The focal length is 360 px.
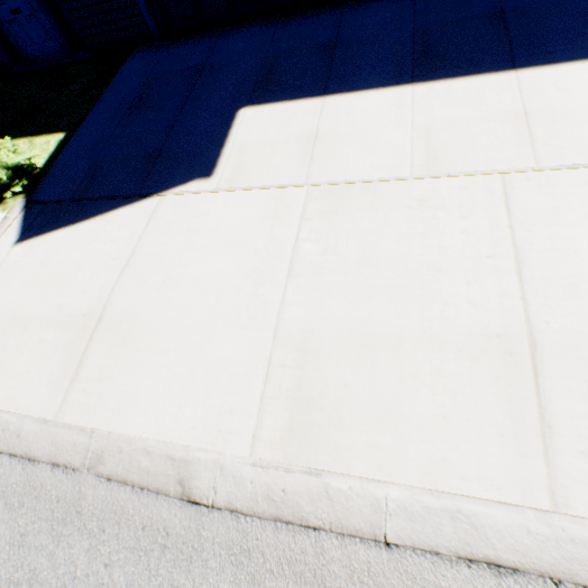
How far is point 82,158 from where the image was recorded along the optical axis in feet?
20.3

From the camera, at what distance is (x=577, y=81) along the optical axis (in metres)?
4.49

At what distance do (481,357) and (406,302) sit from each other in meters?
0.76

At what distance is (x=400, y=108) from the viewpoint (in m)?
4.98

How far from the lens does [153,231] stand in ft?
15.4

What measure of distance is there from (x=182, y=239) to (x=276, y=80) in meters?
3.47

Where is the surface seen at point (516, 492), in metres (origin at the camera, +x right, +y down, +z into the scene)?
(1.50, 1.34, 2.39)

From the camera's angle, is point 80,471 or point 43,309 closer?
point 80,471

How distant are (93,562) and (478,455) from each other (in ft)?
10.1

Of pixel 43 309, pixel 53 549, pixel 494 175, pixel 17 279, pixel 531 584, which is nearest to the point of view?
pixel 531 584

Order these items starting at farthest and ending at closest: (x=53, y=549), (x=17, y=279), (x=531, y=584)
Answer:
1. (x=17, y=279)
2. (x=53, y=549)
3. (x=531, y=584)

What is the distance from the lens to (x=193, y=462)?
9.67 ft

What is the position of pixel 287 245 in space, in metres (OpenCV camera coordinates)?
(-0.07, -0.54, 4.04)

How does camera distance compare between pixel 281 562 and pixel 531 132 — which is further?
pixel 531 132

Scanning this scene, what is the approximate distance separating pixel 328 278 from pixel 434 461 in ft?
6.13

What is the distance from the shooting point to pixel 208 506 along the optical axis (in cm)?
275

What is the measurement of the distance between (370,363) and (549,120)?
3593mm

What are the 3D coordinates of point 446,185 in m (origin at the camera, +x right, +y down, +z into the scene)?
(1.67, -1.18, 4.05)

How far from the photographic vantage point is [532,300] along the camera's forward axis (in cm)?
306

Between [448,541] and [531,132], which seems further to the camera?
[531,132]

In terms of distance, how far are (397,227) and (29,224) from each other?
5360 mm

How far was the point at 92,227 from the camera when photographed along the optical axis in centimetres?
506

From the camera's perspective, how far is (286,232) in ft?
13.6
